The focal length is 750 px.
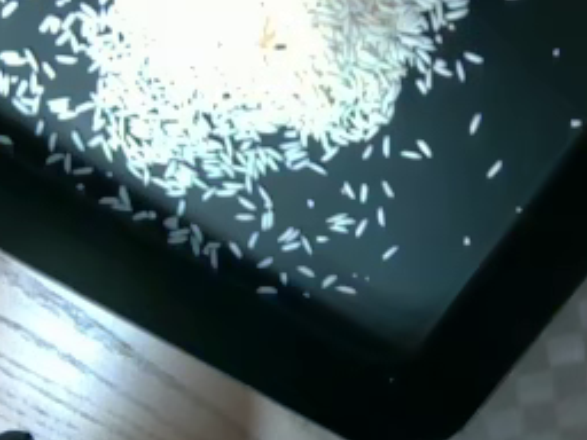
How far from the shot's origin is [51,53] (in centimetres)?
22.5

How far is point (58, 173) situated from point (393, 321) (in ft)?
0.39

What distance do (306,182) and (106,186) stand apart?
0.06 metres

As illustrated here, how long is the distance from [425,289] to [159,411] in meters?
0.10

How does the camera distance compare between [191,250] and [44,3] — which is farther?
[191,250]

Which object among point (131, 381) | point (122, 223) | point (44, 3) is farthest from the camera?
point (131, 381)

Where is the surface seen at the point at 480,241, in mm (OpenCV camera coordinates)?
(61, 7, 241)

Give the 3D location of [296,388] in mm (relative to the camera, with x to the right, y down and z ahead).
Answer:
(1, 51, 226)

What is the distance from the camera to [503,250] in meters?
0.24

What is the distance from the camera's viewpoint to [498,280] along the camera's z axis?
0.24 meters

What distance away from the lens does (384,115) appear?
228 millimetres

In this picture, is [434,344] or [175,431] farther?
[175,431]

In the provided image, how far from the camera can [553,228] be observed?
0.23 metres

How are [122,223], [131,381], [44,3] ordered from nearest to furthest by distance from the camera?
[44,3] → [122,223] → [131,381]

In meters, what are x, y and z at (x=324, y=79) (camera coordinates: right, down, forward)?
(0.010, -0.042, 0.223)

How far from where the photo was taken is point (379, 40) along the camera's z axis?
219 mm

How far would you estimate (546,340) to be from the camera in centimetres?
25.2

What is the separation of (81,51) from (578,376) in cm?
19.7

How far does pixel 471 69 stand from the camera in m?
0.22

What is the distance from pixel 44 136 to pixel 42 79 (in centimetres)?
1.8

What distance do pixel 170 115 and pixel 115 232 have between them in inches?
1.65

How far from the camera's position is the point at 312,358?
9.61 inches
